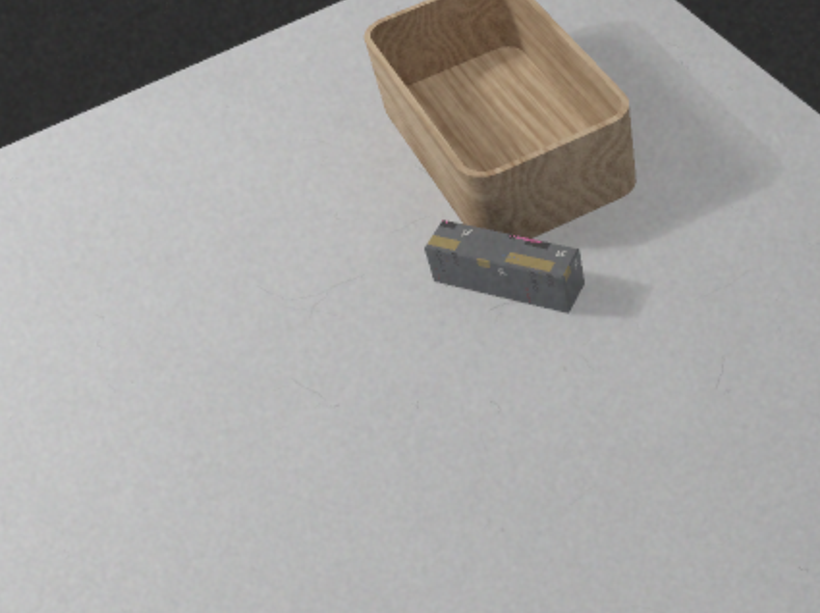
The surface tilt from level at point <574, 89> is 89 deg.
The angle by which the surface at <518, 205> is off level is 90 deg.
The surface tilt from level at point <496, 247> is 0 deg.
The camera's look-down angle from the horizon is 46 deg.
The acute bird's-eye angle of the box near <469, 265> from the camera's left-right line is 28 deg.
